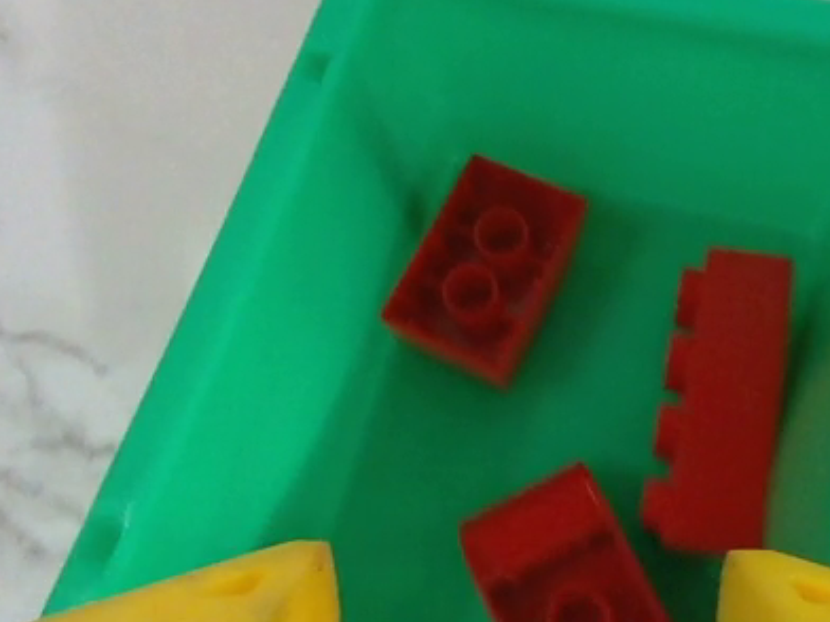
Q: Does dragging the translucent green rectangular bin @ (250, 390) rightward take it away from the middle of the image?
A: No.
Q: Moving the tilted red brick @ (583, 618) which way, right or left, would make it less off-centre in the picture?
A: Left.
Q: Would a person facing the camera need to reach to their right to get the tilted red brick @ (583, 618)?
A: No.
